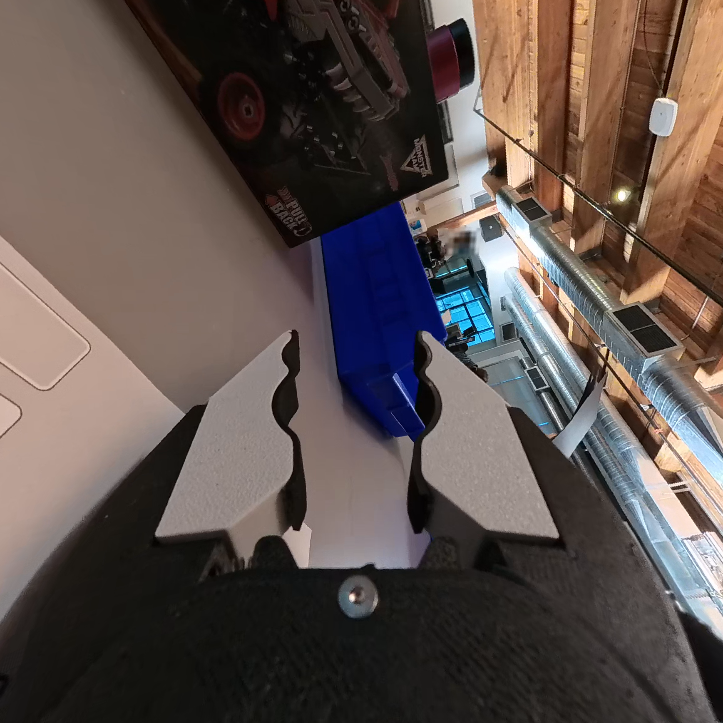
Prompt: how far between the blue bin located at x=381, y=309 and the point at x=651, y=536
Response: 610.2 centimeters or so.

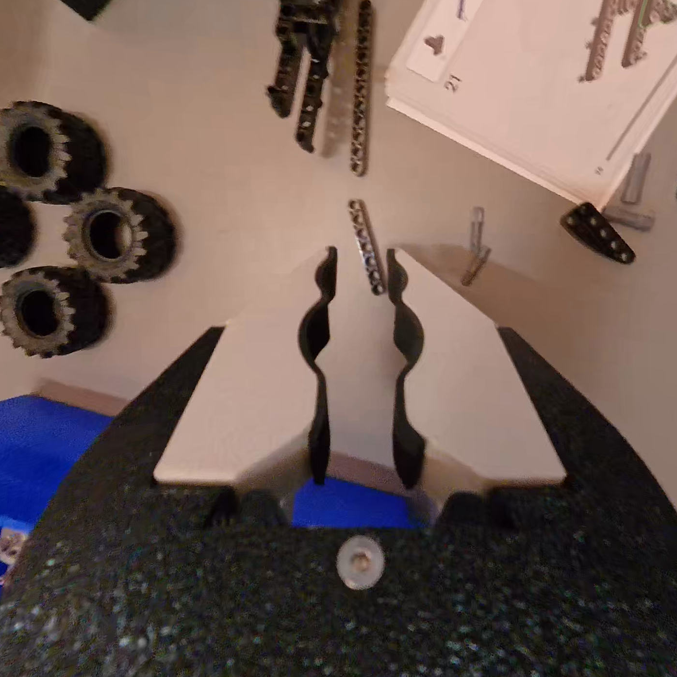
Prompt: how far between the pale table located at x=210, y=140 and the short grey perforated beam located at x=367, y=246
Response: 11.1 centimeters or so.

